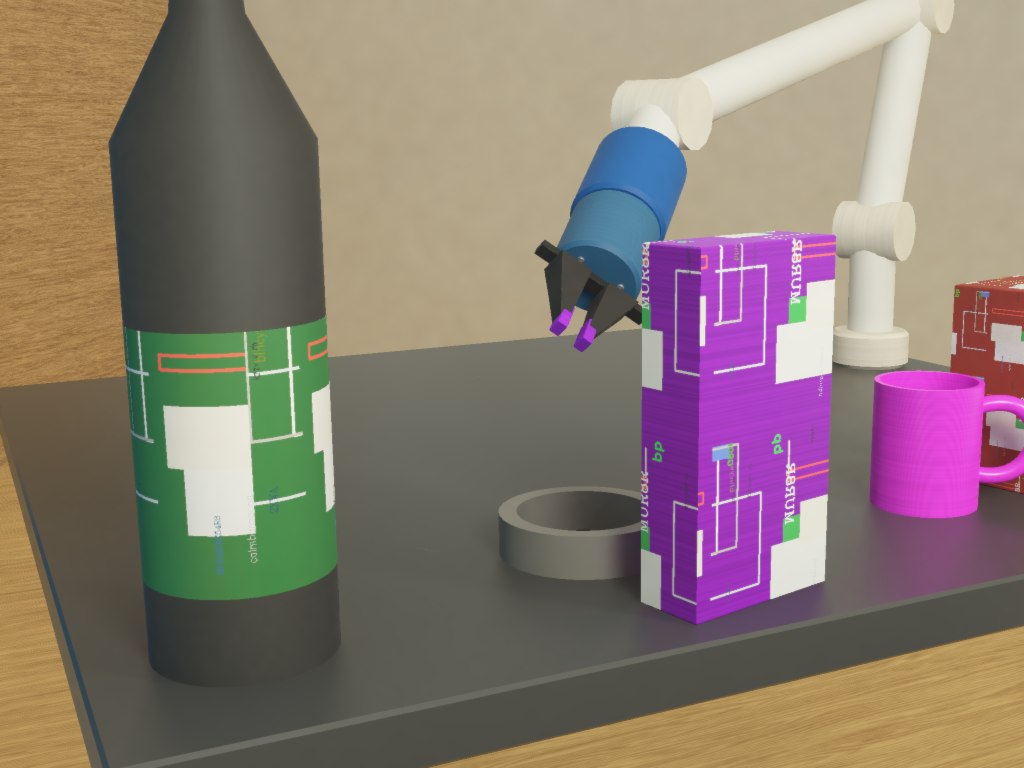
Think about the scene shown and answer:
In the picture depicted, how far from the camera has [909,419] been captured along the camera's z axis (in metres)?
0.756

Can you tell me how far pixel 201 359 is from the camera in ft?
1.692

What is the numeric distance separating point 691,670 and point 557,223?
3.895 m

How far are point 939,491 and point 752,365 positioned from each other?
0.227 meters

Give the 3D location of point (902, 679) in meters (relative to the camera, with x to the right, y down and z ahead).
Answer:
(0.712, 0.539, 2.292)

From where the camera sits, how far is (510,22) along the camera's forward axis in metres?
4.329

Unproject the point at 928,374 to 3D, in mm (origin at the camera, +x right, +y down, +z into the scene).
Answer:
(267, -6, 806)

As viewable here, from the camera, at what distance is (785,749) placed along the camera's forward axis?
2.042 metres

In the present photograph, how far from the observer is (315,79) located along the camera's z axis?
461.1cm

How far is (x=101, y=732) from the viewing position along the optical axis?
1.657 ft

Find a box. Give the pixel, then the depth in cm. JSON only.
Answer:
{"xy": [735, 419], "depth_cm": 59.7}

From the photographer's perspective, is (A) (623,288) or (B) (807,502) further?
(A) (623,288)

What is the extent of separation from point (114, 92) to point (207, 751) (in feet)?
13.798

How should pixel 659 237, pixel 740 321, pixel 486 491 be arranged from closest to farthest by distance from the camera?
1. pixel 740 321
2. pixel 486 491
3. pixel 659 237

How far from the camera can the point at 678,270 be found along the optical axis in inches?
22.84

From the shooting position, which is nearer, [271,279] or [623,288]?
[271,279]

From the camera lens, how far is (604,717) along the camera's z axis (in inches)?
22.23

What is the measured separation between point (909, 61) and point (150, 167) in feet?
3.028
